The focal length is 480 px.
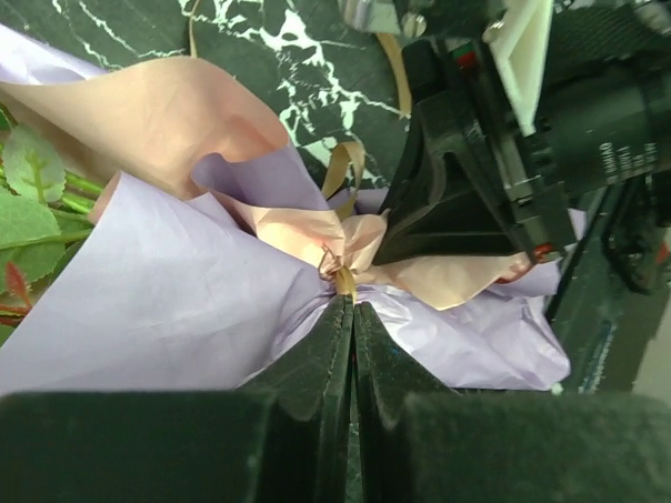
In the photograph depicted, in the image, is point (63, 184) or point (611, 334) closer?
point (63, 184)

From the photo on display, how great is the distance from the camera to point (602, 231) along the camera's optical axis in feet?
1.31

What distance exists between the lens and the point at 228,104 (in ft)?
0.54

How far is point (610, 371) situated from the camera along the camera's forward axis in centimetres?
38.6

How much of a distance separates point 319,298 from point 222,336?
40 mm

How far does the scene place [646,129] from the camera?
0.15m

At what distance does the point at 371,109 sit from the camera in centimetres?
28.1

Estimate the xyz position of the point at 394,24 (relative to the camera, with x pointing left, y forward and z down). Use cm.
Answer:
(-1.4, 11.4, -5.4)

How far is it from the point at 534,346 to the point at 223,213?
22.5 centimetres

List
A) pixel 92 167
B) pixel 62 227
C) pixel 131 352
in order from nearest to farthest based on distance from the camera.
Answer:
pixel 131 352 → pixel 62 227 → pixel 92 167

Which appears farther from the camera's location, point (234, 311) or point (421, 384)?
point (234, 311)

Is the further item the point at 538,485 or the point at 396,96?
the point at 396,96

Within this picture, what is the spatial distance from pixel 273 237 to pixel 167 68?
6.6 centimetres

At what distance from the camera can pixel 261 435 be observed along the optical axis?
3.3 centimetres

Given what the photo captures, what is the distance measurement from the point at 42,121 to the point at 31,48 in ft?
0.09

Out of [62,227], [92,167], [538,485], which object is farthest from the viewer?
[92,167]

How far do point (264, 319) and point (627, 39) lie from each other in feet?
0.49

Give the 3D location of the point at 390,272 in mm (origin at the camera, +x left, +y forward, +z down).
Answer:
(-29, 253, 11)

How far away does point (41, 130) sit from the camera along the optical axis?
17.3cm

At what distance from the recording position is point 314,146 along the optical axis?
259 millimetres

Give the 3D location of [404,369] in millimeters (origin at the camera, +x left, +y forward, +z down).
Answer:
(-13, 88, 22)

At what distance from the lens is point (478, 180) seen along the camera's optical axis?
0.535ft

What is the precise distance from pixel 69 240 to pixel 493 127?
0.474 ft
